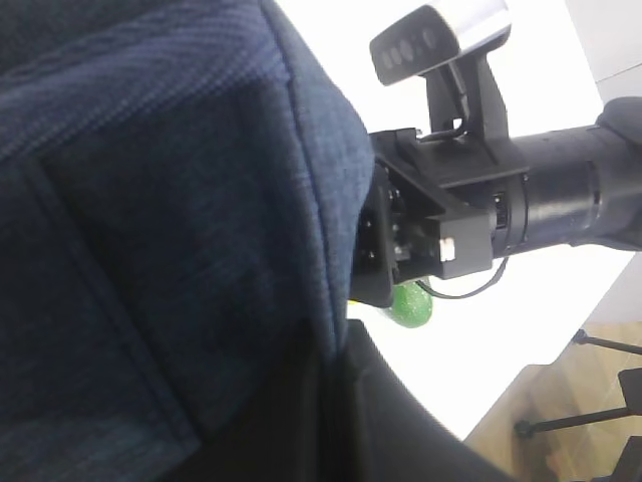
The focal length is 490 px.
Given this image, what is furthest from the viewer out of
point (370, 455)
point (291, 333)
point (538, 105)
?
point (538, 105)

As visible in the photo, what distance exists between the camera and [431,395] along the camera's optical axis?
0.38m

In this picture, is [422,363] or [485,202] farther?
[422,363]

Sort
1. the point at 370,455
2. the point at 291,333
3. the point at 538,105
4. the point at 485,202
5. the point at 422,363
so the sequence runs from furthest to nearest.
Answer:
the point at 538,105
the point at 422,363
the point at 485,202
the point at 291,333
the point at 370,455

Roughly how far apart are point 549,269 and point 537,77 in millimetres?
222

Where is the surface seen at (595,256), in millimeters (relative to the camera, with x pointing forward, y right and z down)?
(582, 320, 38)

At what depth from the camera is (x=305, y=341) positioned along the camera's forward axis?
0.335ft

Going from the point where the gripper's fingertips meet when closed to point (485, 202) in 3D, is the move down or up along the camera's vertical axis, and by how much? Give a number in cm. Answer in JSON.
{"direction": "up", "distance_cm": 4.5}

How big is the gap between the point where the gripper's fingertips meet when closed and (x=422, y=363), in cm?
27.7

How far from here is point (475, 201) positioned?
0.697 ft

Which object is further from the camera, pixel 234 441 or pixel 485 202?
pixel 485 202

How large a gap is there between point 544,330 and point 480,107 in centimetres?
34.2

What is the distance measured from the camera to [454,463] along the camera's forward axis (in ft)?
0.21

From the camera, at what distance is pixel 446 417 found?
386 millimetres

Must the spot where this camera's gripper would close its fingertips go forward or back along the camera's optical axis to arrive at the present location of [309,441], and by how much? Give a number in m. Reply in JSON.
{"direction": "back", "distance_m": 0.049}

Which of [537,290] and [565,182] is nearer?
[565,182]

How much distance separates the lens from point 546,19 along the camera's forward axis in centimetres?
61.3

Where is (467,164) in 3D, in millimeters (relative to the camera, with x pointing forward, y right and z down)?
(214, 63, -26)

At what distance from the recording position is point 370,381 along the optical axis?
0.288 ft

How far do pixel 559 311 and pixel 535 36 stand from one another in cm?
32.0

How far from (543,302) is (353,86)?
29.1 centimetres

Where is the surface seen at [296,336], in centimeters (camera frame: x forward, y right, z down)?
(10.5, -0.5, 2.4)

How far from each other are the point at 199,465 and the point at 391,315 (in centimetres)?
31.5

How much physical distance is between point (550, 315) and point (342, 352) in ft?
1.53

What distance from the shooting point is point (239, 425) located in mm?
75

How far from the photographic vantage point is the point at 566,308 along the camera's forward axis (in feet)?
1.71

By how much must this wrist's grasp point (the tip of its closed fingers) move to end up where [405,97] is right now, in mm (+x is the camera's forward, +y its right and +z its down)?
(305, 70, -144)
